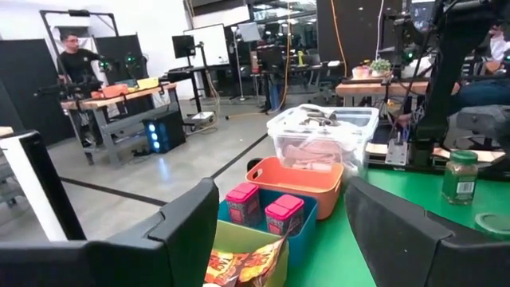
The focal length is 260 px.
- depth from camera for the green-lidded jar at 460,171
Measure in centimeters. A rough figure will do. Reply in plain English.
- The distance between the lens and the green-lidded jar at 460,171 is 50 centimeters.
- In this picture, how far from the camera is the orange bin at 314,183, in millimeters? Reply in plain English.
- Looking through the camera, the orange bin at 314,183 is about 645 millimeters away.
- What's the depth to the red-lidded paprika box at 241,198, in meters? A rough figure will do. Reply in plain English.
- From the lens, the red-lidded paprika box at 241,198 is about 0.51 meters away.
